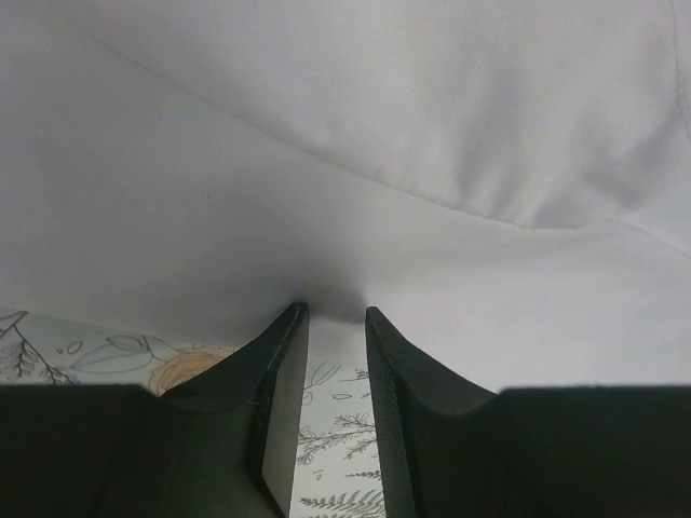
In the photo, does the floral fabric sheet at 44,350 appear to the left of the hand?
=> yes
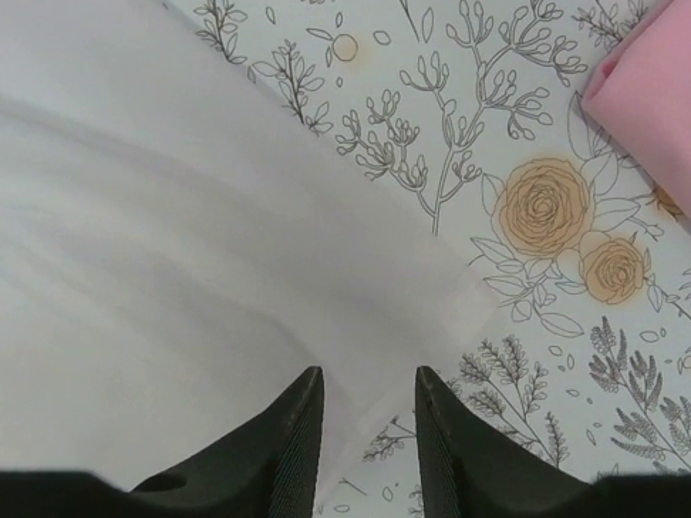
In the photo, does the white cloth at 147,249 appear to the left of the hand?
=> yes
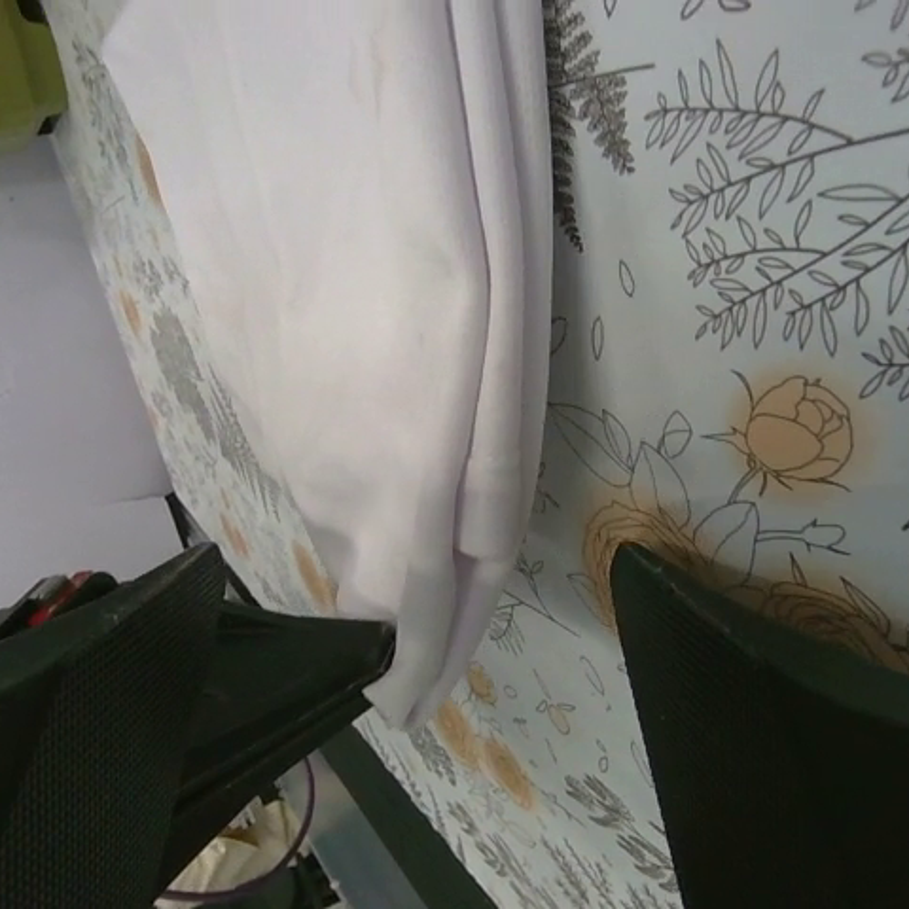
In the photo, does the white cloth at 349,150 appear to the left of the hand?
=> yes
